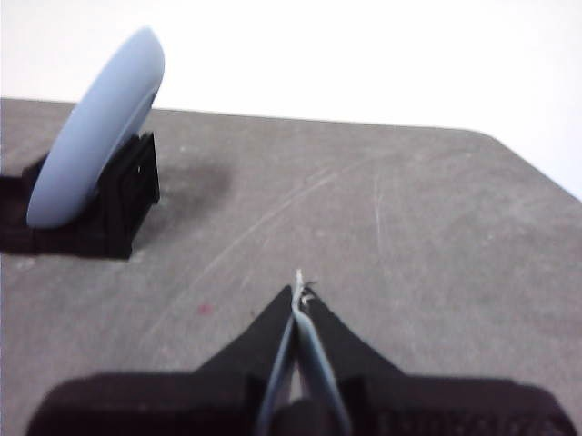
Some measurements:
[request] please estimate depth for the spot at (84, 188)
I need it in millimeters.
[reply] ~304 mm
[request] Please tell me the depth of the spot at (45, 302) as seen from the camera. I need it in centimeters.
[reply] ~30.6 cm
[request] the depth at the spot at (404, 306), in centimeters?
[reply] ~33.8 cm
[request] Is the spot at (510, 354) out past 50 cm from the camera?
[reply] no
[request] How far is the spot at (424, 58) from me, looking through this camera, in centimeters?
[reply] ~72.9 cm
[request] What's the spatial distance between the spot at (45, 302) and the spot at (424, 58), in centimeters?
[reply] ~68.3 cm
